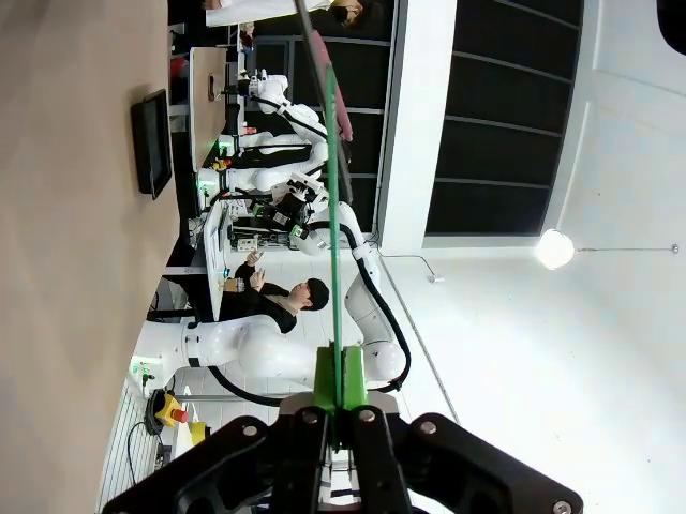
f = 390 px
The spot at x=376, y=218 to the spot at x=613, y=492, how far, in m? ~4.40 meters
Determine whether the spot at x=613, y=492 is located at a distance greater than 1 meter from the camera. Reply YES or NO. YES
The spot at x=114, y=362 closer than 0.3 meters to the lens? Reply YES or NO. NO
